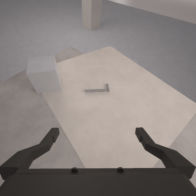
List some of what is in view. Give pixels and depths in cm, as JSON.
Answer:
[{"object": "hex key", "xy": [98, 90], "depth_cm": 37.7}]

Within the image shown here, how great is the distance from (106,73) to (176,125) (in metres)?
0.31

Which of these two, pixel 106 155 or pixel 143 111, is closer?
pixel 106 155

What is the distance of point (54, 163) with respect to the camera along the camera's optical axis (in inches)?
9.54

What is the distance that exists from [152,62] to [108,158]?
1816mm

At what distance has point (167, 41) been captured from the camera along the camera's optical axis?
7.351 feet

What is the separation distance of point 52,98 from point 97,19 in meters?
2.50

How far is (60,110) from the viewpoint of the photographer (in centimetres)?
32.5

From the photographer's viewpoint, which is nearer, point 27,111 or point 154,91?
point 27,111

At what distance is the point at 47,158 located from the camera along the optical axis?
24.7 cm

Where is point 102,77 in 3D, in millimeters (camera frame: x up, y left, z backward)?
(85, -16, -432)

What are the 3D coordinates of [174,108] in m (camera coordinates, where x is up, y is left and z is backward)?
(-0.037, -0.265, -0.365)

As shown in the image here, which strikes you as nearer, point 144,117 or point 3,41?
point 144,117

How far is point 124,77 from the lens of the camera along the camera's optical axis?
1.448 feet

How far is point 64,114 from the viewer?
12.49 inches

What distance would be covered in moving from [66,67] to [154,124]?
39.6cm

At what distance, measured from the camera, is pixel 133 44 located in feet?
6.60

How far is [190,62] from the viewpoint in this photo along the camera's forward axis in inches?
70.46
